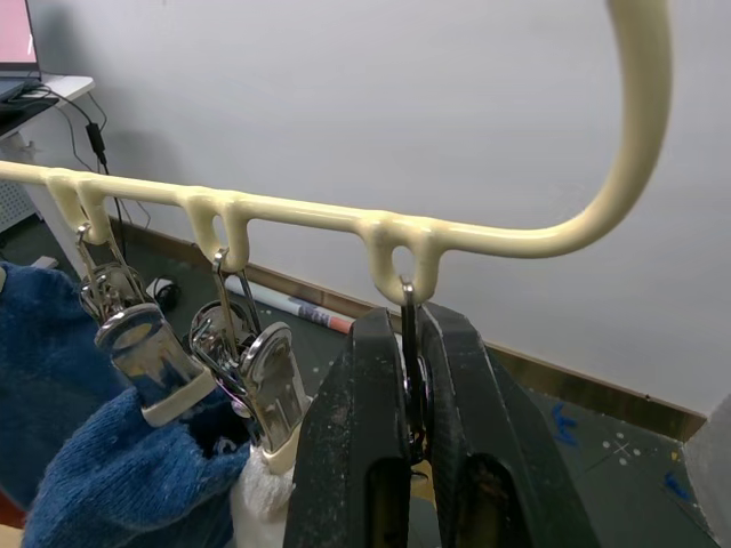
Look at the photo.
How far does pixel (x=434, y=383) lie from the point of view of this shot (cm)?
7.8 centimetres.

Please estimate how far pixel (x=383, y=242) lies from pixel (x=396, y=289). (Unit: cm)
1.1 centimetres.

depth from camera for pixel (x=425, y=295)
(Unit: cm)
9.3 centimetres.

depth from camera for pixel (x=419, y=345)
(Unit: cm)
9.0 centimetres.

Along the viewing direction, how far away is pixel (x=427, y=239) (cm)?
8.6 centimetres.

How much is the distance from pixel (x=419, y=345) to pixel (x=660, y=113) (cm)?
5.9 centimetres.

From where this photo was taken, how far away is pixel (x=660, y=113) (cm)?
7.4 centimetres.

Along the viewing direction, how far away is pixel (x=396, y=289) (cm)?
9.4 centimetres.

